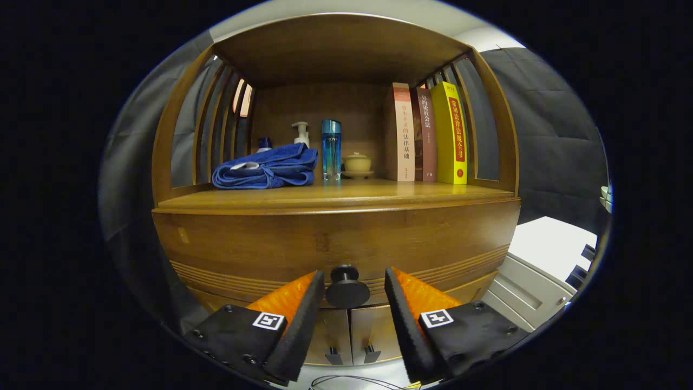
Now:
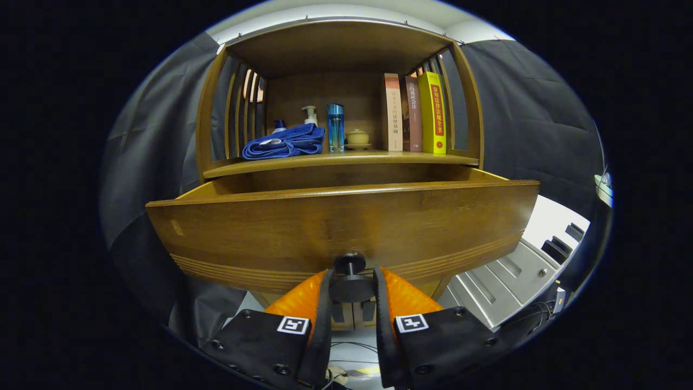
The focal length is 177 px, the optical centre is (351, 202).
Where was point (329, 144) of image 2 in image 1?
[323, 171]
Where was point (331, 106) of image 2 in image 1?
[326, 123]
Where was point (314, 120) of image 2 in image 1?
[305, 139]
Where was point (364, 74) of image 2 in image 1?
[367, 85]
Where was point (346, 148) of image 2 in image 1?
[343, 177]
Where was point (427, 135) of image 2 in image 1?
[445, 161]
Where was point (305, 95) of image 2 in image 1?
[297, 109]
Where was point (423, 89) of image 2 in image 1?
[438, 103]
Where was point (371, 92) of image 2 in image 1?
[375, 107]
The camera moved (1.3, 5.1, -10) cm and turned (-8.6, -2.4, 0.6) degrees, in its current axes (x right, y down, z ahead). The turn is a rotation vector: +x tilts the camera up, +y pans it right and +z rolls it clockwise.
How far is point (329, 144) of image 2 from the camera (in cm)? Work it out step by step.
Same point in image 1: (323, 171)
Lens distortion: too large to triangulate
Estimated depth ≈ 55.3 cm
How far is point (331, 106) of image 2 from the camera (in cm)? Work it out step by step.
Same point in image 1: (326, 123)
Lens distortion: too large to triangulate
Estimated depth ≈ 48.3 cm
